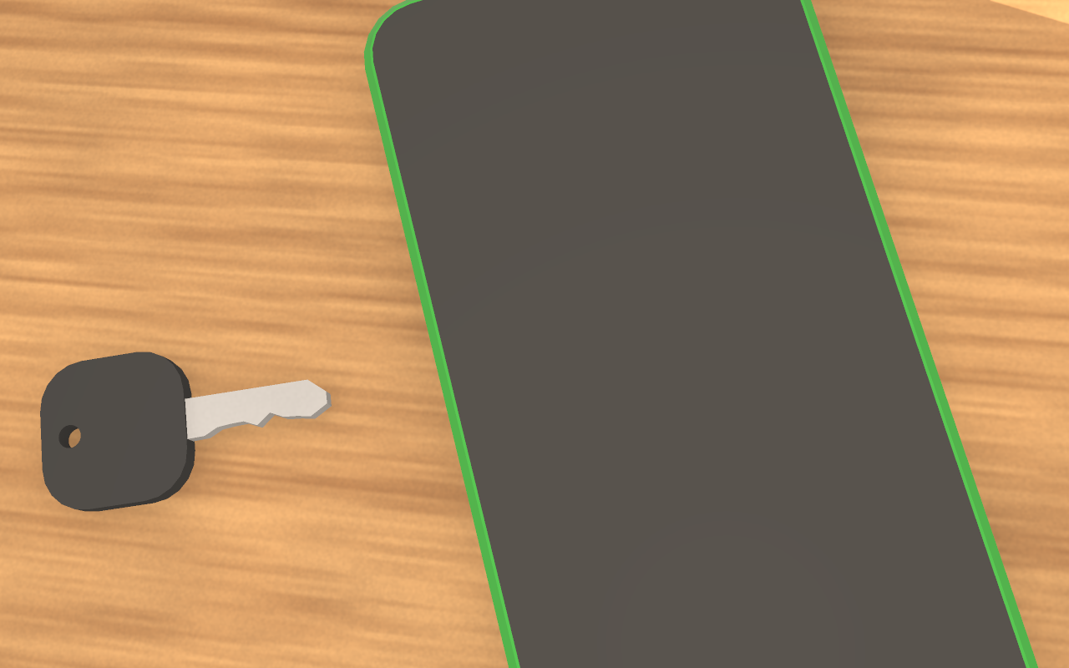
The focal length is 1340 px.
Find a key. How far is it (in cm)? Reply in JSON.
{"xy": [144, 427], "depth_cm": 22.7}
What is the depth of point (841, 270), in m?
0.21
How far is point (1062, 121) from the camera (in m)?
0.22
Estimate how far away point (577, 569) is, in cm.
20.7
